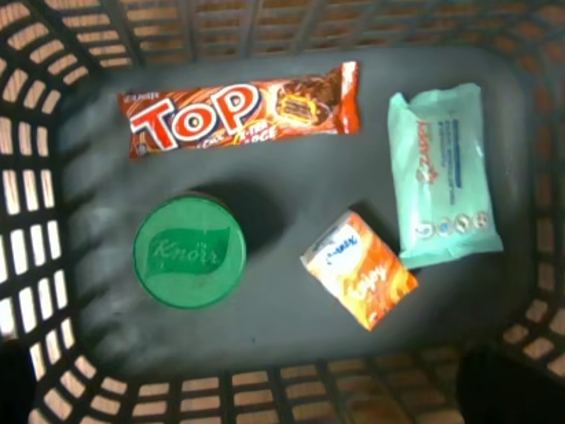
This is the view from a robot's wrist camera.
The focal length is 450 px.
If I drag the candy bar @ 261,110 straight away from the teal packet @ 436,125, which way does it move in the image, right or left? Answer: Left
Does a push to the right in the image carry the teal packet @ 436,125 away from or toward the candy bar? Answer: Away from
